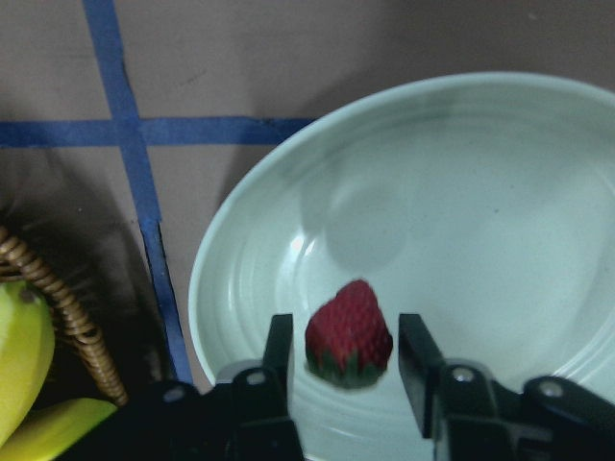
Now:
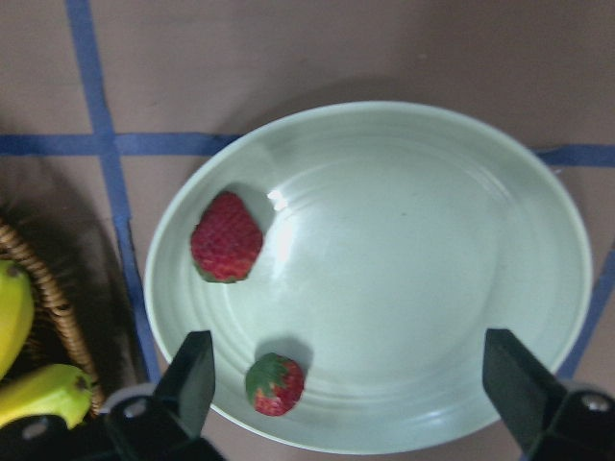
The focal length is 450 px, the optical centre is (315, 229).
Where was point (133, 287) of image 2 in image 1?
[164, 299]
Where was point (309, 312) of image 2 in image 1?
hidden
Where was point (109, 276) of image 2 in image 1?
[135, 286]
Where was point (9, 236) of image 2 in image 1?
[18, 251]
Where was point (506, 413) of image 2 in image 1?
on the gripper
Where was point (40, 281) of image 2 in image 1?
[61, 305]
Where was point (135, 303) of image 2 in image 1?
[167, 317]
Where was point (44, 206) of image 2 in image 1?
[55, 209]
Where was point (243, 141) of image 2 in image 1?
[314, 128]
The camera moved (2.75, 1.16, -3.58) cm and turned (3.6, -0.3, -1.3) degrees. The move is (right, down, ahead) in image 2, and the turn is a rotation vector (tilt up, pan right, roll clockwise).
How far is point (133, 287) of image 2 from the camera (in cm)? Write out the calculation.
Same point in image 1: (164, 299)
Lens distortion: small
Corrected for the turn = (164, 299) rotated by (-3.6, 0.3, 1.3) degrees = (163, 325)
Shift in y = 325 - 287 = 38 px
Pixels from centre = 325 - 229 = 96 px
Depth = (focal length * move down - pixels from centre * move ahead) / shift = (450 * 1.16 - 96 * (-3.58)) / 38 = (522 - (-343.68)) / 38 = 865.68 / 38 = 22.8 cm
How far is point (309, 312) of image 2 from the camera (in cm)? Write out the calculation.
Same point in image 1: hidden, so can't triangulate
Depth by eye ≈ 23.1 cm
